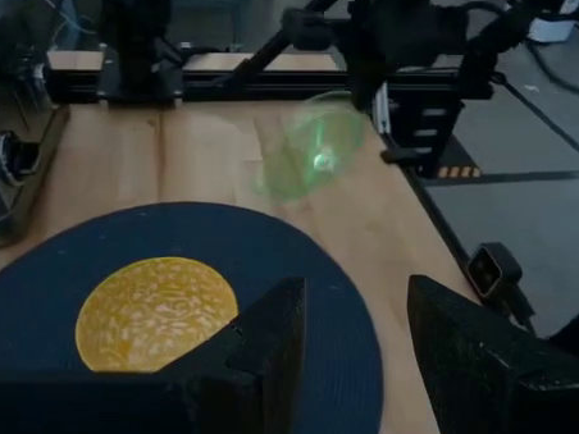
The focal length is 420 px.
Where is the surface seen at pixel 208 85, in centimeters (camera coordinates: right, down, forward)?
(-13.2, -21.6, 69.8)

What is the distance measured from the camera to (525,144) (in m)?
2.397

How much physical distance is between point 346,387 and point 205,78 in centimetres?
56.2

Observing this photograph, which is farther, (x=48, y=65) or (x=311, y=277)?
(x=48, y=65)

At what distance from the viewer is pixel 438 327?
0.274 feet

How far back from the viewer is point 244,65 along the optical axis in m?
0.688

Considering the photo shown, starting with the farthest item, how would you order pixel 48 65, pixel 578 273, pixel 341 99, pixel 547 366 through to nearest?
pixel 578 273 → pixel 341 99 → pixel 48 65 → pixel 547 366

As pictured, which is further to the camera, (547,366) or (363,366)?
(363,366)

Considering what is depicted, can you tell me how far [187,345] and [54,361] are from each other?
121mm

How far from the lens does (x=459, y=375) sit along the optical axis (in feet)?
0.245

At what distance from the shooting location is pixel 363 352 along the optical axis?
0.389 meters

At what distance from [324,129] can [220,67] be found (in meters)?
0.253

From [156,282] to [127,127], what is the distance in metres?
0.343

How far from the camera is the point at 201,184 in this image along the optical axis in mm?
551

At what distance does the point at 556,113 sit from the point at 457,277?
2881mm

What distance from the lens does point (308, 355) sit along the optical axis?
383 mm

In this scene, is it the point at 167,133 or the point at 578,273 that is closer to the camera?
the point at 167,133

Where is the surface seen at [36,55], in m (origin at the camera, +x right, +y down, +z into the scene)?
(-0.308, -0.197, 0.537)

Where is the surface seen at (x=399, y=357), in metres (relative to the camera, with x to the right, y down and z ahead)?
(0.106, 0.136, 0.390)

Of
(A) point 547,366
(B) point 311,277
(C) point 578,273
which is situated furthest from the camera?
(C) point 578,273

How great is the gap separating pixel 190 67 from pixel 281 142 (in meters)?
0.267

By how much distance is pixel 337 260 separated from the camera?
0.473 metres

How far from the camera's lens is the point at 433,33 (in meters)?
0.339
